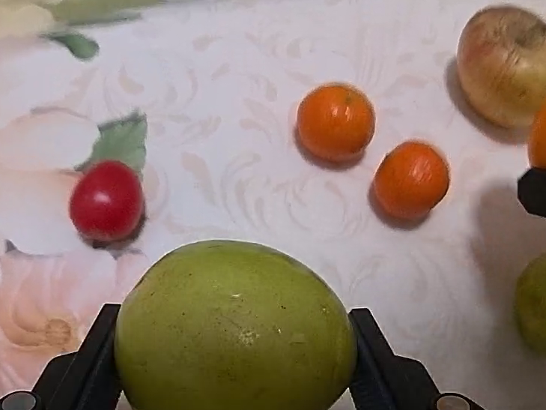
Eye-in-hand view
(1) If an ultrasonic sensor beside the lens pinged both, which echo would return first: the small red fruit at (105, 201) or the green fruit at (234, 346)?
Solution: The green fruit
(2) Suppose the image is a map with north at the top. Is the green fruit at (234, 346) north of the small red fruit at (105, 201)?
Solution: No
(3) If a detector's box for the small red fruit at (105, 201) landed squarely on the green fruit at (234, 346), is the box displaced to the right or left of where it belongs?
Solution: Right
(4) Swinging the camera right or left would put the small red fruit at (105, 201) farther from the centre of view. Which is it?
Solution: Right
